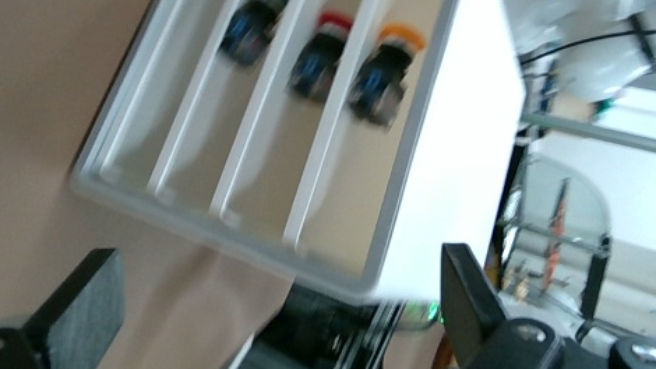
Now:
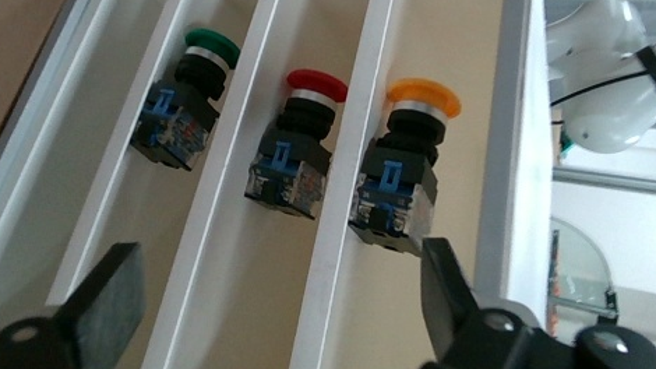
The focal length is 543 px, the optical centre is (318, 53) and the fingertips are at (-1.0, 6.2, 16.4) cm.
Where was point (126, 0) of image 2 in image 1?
out of view
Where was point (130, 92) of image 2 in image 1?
[218, 17]
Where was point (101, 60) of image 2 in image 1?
out of view
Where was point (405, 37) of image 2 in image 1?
out of view
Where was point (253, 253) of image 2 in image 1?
[289, 124]
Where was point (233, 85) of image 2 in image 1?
[285, 17]
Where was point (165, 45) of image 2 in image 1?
out of view
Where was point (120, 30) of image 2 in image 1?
out of view
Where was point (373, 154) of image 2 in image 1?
[366, 65]
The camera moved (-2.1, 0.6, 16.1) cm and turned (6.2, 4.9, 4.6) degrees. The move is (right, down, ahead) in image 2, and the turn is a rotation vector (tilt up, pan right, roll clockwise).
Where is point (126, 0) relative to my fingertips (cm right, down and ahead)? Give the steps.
In image 1: out of view, so can't triangulate
Estimated depth: about 36.6 cm
Right of the camera = (x - centre x) * depth / focal length = (126 - 318) * 36.6 / 543 = -12.9 cm
Down from the camera = (y - centre y) * depth / focal length = (0 - 53) * 36.6 / 543 = -3.6 cm
From the fingertips = (right, down, depth) - fingertips = (-12.9, -3.6, 36.6) - (-1.0, 6.2, 16.4) = (-11.9, -9.8, 20.2) cm
Would closing now pinch that exact spot? no
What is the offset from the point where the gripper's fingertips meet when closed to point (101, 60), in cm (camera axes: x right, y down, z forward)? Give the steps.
In image 1: out of view, so can't triangulate
Estimated depth: about 35.1 cm
Right of the camera = (x - centre x) * depth / focal length = (101 - 318) * 35.1 / 543 = -14.0 cm
Down from the camera = (y - centre y) * depth / focal length = (60 - 53) * 35.1 / 543 = 0.5 cm
From the fingertips = (right, down, depth) - fingertips = (-14.0, 0.5, 35.1) - (-1.0, 6.2, 16.4) = (-13.0, -5.7, 18.7) cm
Would closing now pinch that exact spot? no
